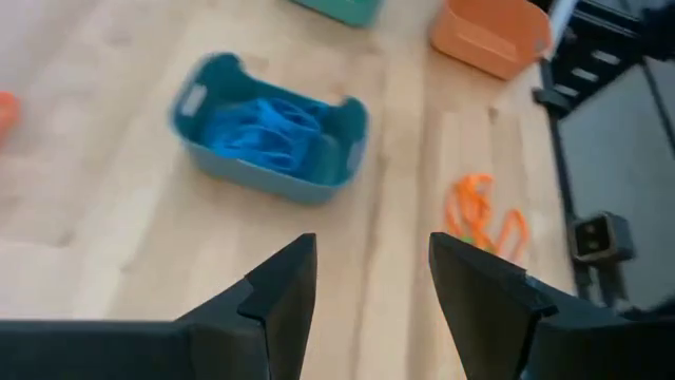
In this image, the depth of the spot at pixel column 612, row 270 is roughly 333 mm.
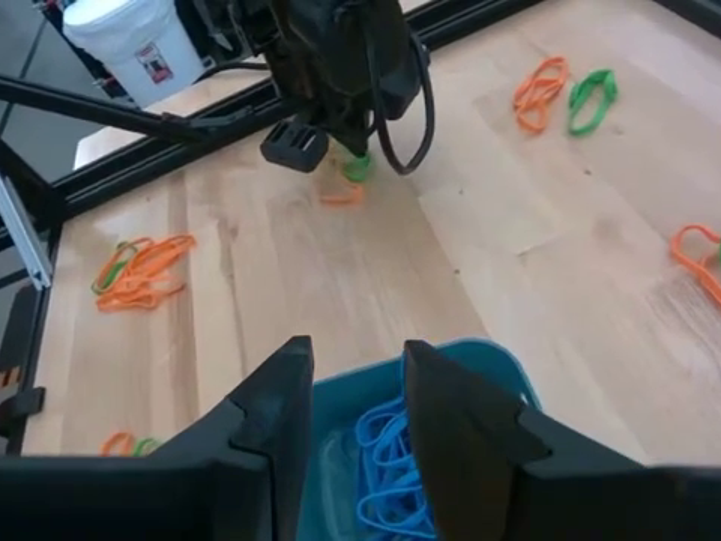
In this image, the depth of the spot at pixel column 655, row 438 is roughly 298 mm.
